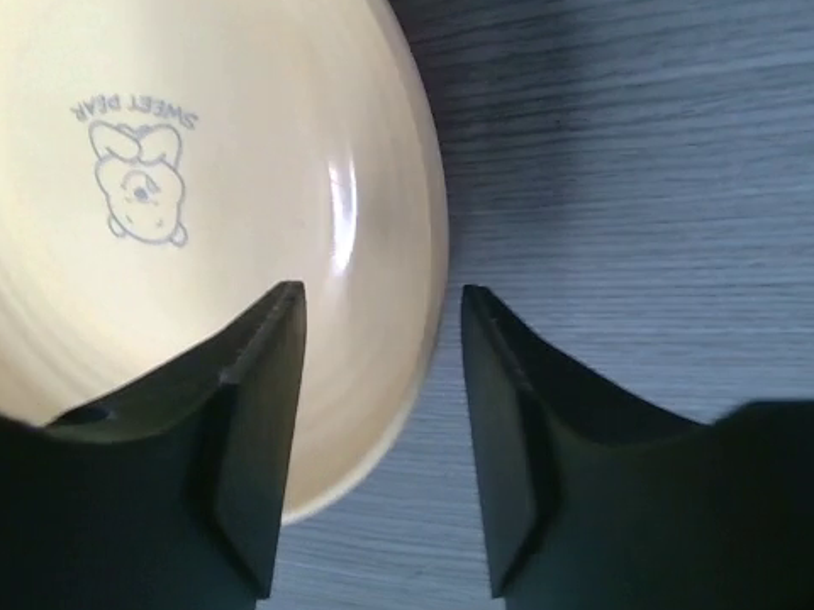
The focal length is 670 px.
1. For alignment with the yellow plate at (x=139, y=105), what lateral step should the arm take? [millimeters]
left 65 millimeters
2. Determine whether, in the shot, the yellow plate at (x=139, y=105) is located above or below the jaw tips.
above
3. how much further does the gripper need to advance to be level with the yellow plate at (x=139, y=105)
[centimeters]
5.4 centimeters
